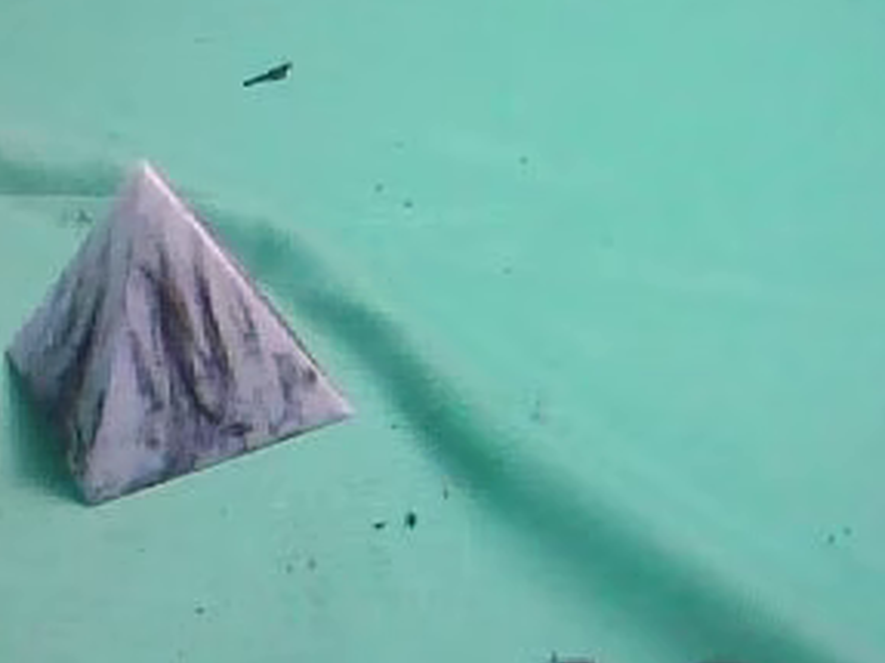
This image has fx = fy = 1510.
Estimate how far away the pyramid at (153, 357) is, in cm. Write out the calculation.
True size ≈ 5.4 cm
Edge pixels: (47, 437), (252, 283)
Size in pixels = √((252 - 47)² + (437 - 283)²) = 256 px
Depth = focal length × true size / size in pixels = 1510 × 5.4 / 256 = 31.9 cm
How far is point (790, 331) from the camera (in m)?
0.365
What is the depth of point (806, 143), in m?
0.435
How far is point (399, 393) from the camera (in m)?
0.342
